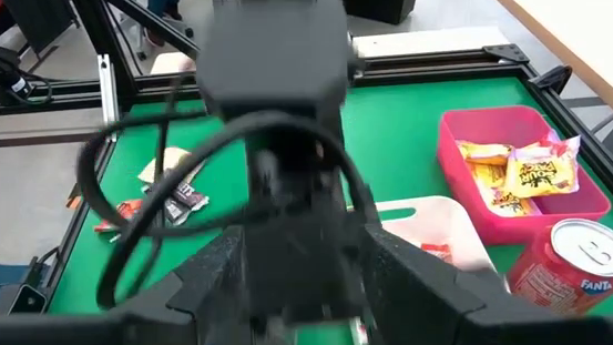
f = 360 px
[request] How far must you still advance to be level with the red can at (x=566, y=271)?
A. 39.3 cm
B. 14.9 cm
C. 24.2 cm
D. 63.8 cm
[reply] B
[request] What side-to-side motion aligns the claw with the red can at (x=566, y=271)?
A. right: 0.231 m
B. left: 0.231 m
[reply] A
